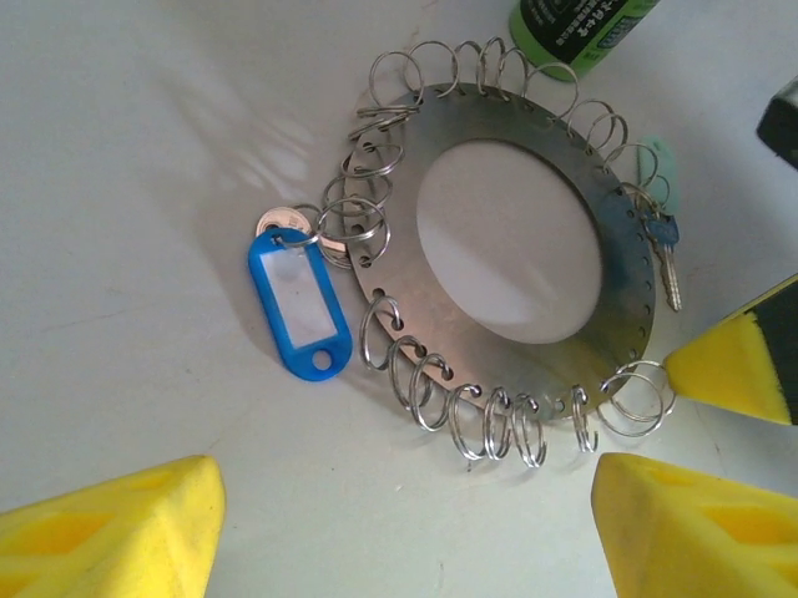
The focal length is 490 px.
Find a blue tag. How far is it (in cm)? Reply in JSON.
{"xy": [306, 318], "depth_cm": 14.8}
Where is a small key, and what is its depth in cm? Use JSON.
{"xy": [661, 227], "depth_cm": 22.5}
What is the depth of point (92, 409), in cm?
12.0
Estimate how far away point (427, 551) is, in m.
0.141
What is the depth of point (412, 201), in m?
0.178
